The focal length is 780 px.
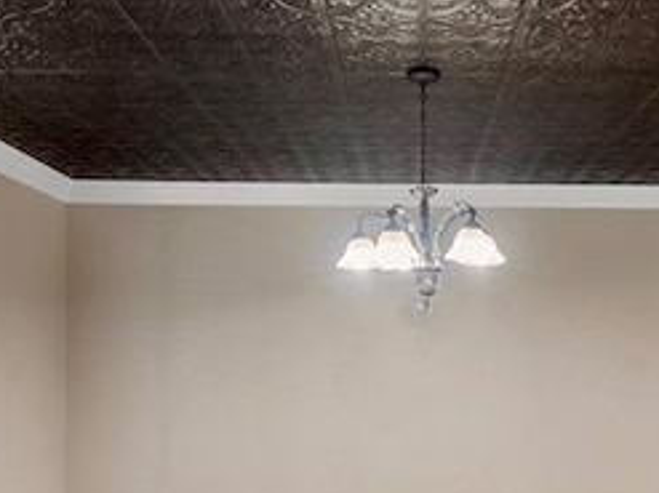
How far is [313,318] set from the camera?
16.3ft

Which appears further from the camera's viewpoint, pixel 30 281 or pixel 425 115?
pixel 30 281

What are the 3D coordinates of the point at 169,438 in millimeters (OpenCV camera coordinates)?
(-993, 1225, 4949)

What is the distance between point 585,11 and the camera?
245 cm

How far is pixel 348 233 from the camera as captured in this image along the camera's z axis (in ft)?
16.4

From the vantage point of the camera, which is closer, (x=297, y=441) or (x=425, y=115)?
(x=425, y=115)

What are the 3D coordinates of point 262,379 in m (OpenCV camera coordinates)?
(-0.41, 0.86, 4.95)

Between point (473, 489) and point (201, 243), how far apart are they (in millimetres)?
2307

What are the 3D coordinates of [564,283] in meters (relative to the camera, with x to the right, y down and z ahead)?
(1.49, 0.24, 4.84)

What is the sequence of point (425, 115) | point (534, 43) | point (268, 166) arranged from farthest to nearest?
1. point (268, 166)
2. point (425, 115)
3. point (534, 43)

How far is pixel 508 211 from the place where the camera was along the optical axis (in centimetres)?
491

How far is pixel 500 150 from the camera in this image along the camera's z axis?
4.07 metres

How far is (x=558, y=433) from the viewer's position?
4.70m

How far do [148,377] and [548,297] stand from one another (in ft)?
8.45

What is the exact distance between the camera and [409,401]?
15.9ft

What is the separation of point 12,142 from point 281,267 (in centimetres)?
163

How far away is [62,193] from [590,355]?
3.43 meters

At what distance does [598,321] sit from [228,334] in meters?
2.34

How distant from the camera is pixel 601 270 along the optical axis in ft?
15.8

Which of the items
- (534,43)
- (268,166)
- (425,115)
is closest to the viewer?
(534,43)

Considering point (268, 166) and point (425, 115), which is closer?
point (425, 115)

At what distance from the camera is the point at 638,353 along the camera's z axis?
15.5ft

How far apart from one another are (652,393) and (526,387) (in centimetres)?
79
